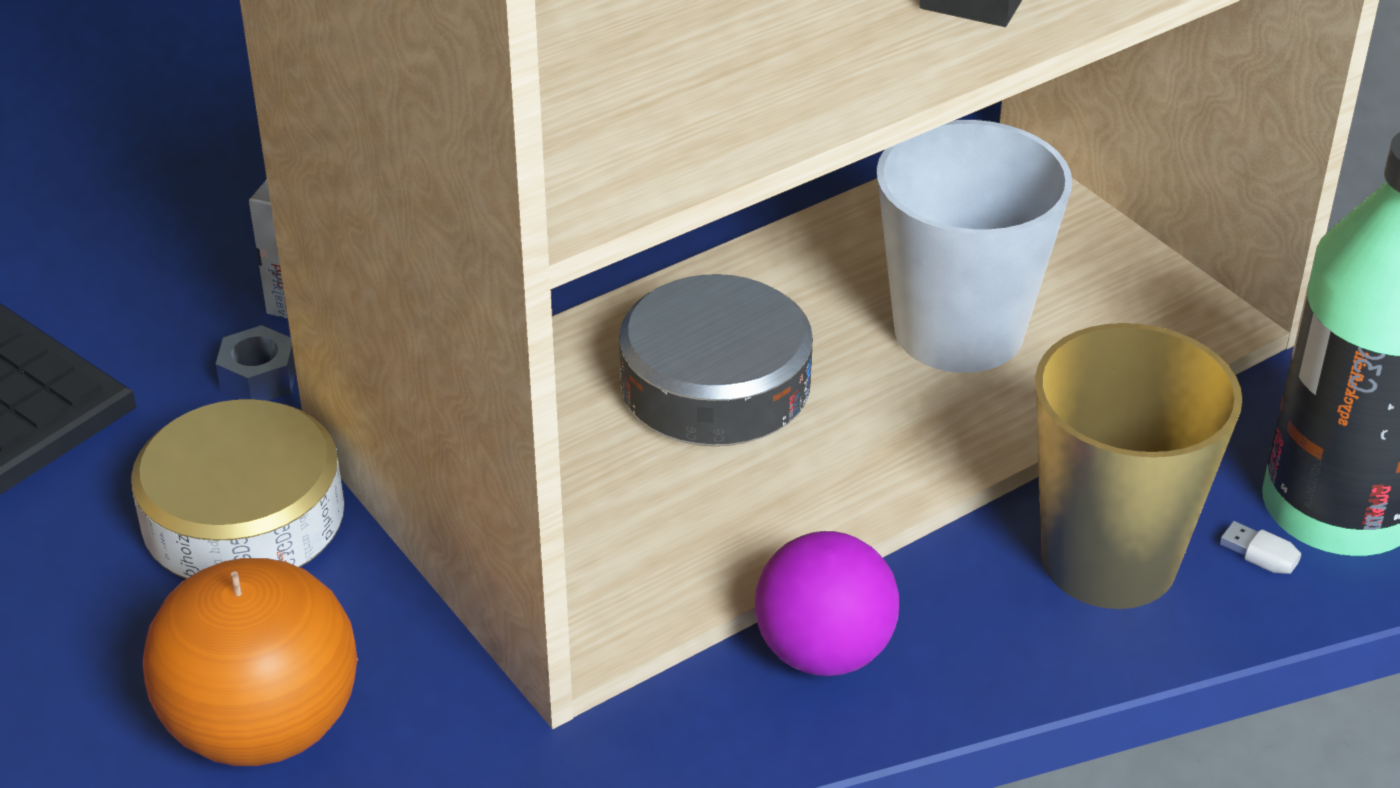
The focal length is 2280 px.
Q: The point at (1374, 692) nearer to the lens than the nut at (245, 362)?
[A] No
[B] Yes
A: [A]
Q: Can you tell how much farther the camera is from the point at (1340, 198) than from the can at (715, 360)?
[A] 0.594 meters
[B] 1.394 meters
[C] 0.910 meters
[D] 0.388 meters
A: [B]
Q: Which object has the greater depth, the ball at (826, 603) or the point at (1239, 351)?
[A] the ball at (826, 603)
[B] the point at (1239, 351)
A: [B]
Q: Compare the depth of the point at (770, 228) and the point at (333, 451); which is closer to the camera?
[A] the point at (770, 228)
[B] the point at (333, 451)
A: [B]
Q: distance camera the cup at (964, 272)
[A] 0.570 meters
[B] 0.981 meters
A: [B]
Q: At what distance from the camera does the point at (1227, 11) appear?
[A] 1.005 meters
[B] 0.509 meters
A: [A]
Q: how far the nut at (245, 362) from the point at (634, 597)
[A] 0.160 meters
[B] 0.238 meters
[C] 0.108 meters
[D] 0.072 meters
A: [B]
